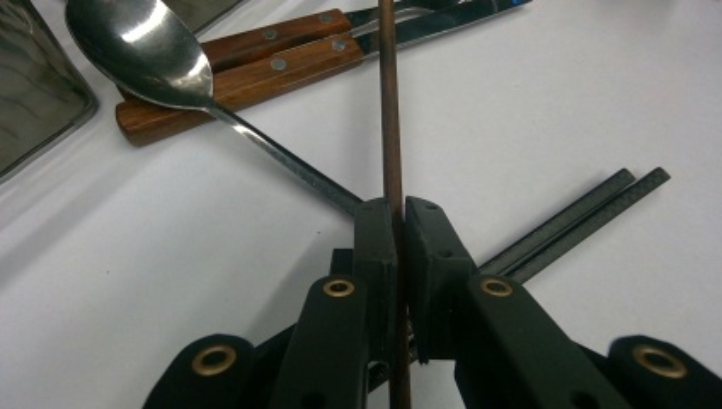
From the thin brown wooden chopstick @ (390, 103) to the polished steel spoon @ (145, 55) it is 3.3 in.
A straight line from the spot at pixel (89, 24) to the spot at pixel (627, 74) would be 9.0 in long.
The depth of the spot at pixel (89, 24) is 4.6 in.
